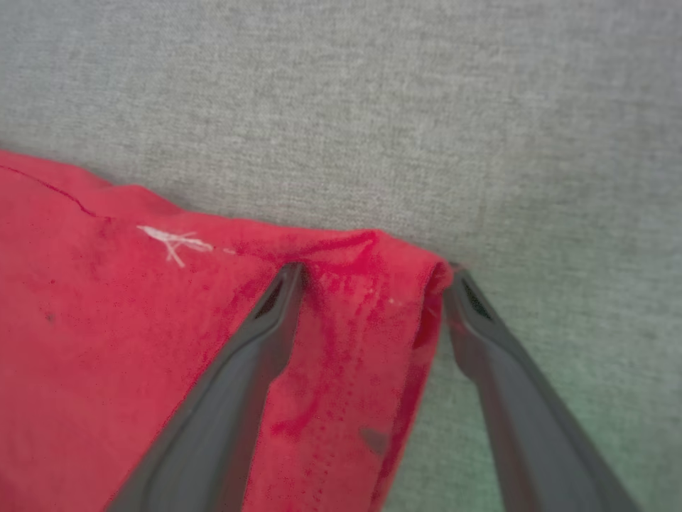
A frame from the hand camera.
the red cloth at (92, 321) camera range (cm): 12
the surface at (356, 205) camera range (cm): 10
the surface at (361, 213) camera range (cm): 10
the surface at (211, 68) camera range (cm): 12
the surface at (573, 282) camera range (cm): 8
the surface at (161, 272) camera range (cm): 12
